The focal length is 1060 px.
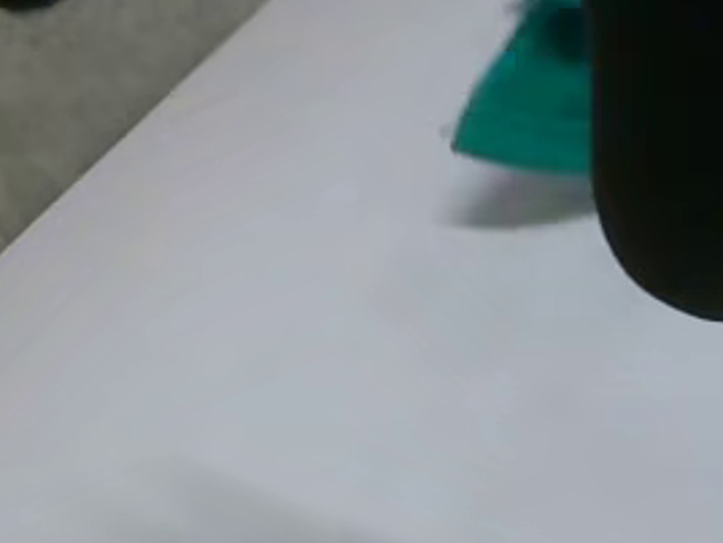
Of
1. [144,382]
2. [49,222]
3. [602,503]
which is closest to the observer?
[602,503]

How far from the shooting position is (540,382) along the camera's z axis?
301 millimetres

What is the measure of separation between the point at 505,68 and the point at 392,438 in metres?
0.117

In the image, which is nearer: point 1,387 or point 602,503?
point 602,503

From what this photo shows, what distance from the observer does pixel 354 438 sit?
320 mm

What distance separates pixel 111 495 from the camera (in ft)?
1.166

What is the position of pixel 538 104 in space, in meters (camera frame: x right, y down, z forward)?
(0.050, -0.049, 0.321)

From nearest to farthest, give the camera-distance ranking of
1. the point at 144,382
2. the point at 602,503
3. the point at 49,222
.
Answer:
the point at 602,503, the point at 144,382, the point at 49,222

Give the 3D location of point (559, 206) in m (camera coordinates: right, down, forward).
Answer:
(0.063, -0.021, 0.361)

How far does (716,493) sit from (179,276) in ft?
0.887

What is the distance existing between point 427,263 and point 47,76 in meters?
0.351

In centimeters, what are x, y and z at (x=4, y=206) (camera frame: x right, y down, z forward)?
(-21.5, -3.9, 61.5)

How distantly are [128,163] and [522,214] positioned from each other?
31.9 centimetres

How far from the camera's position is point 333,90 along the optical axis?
540mm

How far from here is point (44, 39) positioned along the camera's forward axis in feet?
2.047

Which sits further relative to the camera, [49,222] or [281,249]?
[49,222]

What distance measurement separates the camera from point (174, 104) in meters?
0.662

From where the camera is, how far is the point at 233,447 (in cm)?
34.5

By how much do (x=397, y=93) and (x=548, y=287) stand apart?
7.49 inches

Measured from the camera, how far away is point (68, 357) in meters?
0.457

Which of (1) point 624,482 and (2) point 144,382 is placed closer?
(1) point 624,482

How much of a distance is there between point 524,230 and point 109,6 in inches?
15.47

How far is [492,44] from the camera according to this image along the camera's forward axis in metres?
0.488
